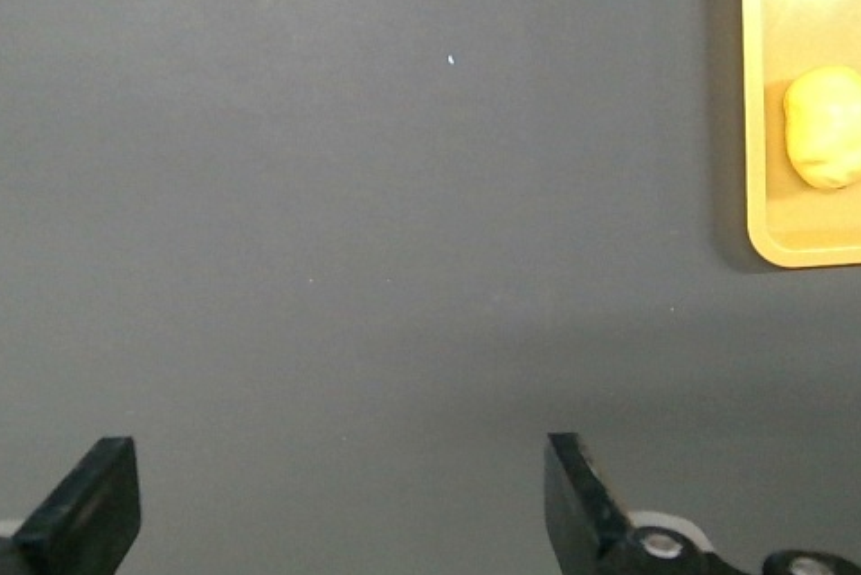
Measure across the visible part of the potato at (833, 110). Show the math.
Physical span ≈ 9.0 cm
Edges: (833, 67), (833, 188)
Span in pixels = 188 - 67 = 121 px
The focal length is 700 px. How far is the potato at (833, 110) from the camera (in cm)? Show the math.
Distance = focal length · physical span / span in pixels = 700 · 9.0 / 121 = 52.1 cm
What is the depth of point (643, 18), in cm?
56.1
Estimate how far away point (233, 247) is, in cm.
60.6
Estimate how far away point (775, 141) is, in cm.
56.1
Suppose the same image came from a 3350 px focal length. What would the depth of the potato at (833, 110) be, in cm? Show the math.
Distance = focal length · physical span / span in pixels = 3350 · 9.0 / 121 = 249.2 cm
